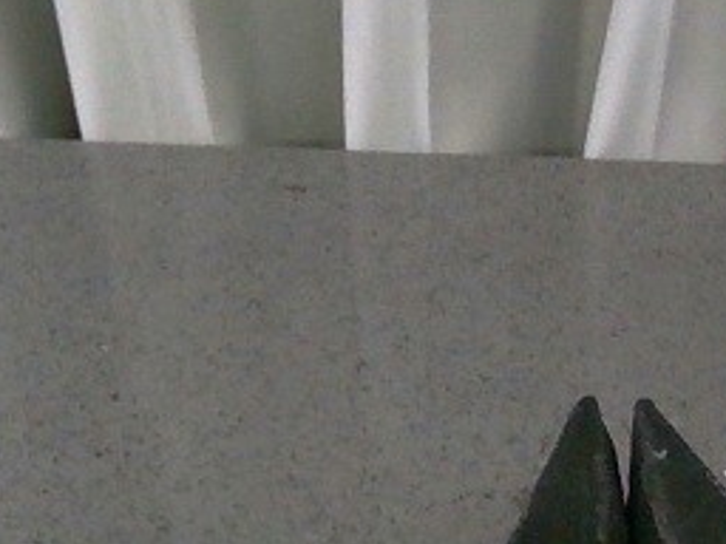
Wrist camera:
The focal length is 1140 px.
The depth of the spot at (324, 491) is 450 mm.
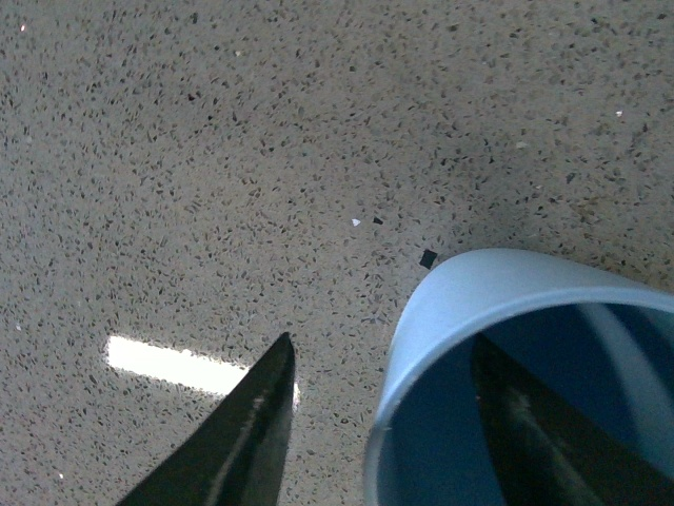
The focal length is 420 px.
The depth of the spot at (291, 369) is 96 mm.
